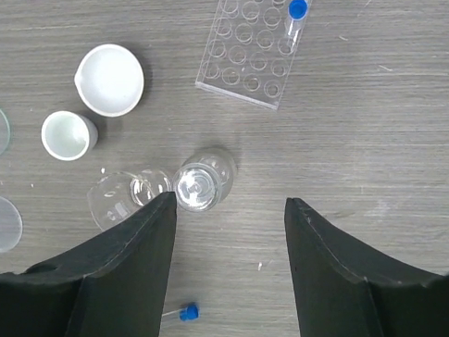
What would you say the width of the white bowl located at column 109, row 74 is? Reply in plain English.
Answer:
The white bowl located at column 109, row 74 measures 6.4 centimetres across.
